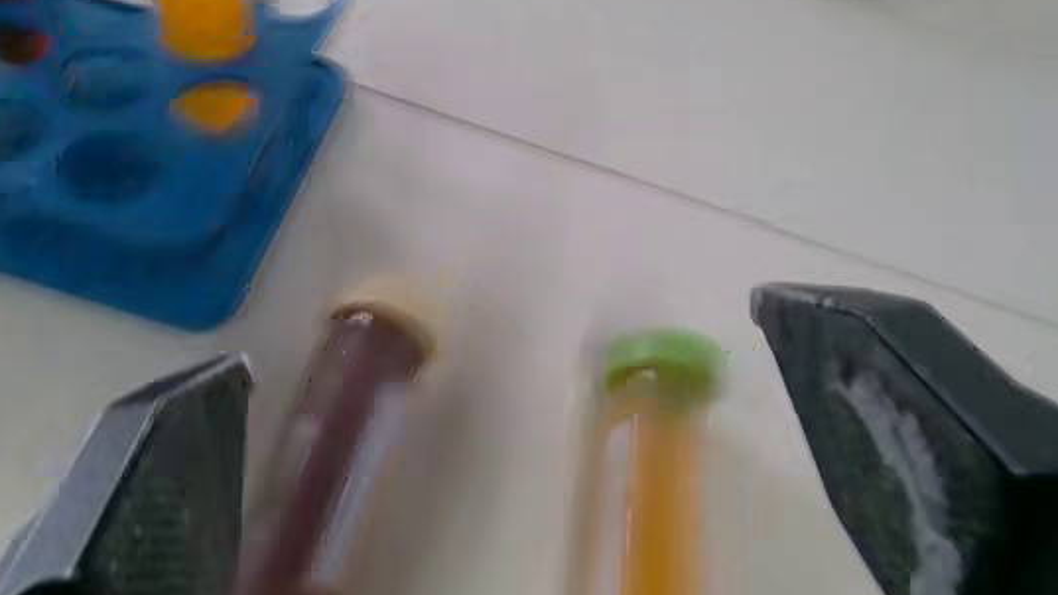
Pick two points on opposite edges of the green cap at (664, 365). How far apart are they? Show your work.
Actual size ≈ 1.8 cm
Edge pixels: (662, 387), (668, 330)
Apparent size = √((668 - 662)² + (387 - 330)²) = 57 px
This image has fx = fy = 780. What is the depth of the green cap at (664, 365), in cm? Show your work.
Depth = focal length × actual size / apparent size = 780 × 1.8 / 57 = 24.6 cm
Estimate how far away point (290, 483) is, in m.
0.189
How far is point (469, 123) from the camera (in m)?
0.303
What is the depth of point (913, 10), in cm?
43.1
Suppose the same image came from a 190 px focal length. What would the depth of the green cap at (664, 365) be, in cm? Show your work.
Depth = focal length × actual size / apparent size = 190 × 1.8 / 57 = 6.0 cm
